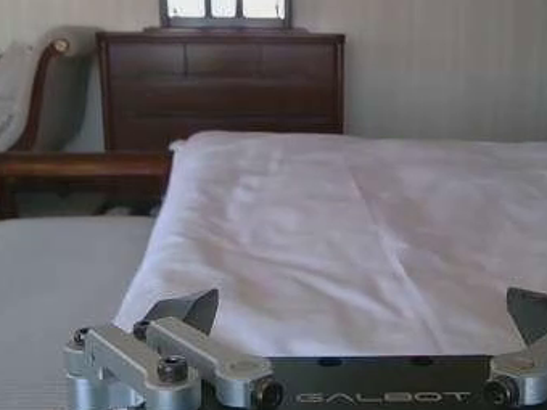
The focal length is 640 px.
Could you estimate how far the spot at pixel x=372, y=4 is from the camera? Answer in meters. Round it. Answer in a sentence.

Looking through the camera, the spot at pixel x=372, y=4 is about 3.4m away.

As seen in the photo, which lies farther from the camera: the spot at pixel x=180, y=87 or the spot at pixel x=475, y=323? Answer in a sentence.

In terms of distance to the camera, between the spot at pixel x=180, y=87 and the spot at pixel x=475, y=323 the larger belongs to the spot at pixel x=180, y=87.

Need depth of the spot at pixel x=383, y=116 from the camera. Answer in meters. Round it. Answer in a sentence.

From the viewpoint of this photo, the spot at pixel x=383, y=116 is 3.6m away.

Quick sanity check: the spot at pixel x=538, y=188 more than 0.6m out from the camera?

Yes.

